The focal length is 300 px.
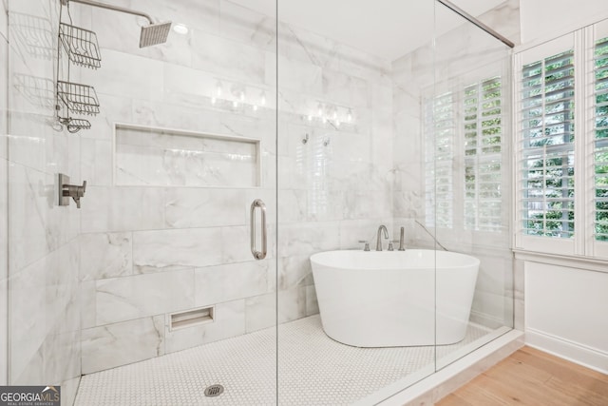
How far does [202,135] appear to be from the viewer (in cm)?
202

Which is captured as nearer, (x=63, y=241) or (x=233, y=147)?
(x=63, y=241)

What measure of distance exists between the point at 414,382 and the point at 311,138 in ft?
5.43

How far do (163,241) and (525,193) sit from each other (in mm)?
2785

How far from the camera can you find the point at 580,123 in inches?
84.2

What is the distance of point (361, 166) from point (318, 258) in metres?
0.77

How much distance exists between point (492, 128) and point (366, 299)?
1.73 meters

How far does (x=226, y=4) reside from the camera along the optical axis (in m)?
1.96

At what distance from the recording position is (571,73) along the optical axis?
7.18 ft

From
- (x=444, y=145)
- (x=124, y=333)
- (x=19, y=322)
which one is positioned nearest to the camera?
(x=19, y=322)

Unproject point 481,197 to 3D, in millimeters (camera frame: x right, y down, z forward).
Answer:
(1422, -46, 2430)

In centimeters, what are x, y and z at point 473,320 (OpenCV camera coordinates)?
(131, 91, 233)

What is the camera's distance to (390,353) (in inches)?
83.6

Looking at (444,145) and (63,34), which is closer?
(63,34)

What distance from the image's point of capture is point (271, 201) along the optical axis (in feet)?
6.15

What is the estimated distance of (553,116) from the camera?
2289 mm

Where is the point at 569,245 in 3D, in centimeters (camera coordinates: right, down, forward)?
(194, 31, 221)

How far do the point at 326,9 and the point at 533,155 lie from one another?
6.43 ft

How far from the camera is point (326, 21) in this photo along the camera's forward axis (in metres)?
2.09

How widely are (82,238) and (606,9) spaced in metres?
3.68

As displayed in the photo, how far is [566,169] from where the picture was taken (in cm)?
222

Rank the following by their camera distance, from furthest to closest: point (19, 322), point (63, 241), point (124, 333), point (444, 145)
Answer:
point (444, 145) > point (124, 333) > point (63, 241) > point (19, 322)

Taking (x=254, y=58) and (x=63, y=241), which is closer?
(x=63, y=241)
